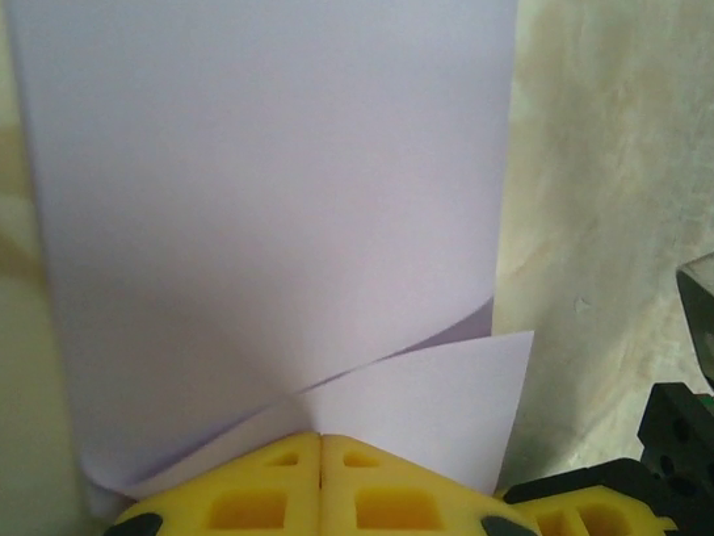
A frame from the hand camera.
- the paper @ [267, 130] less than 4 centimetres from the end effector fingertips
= No.
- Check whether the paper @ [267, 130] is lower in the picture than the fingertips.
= No.
